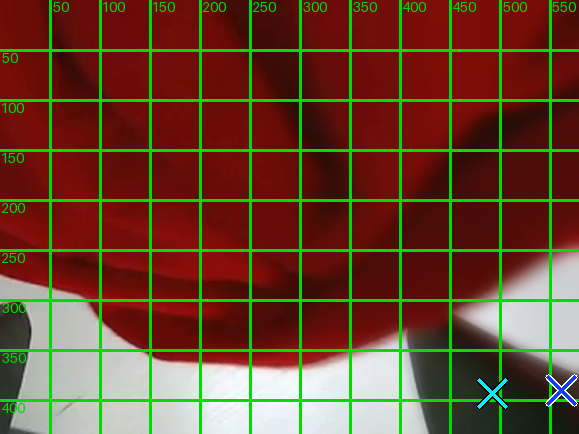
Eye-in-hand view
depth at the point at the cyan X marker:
10.6 centimetres
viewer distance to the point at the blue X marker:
9.5 centimetres
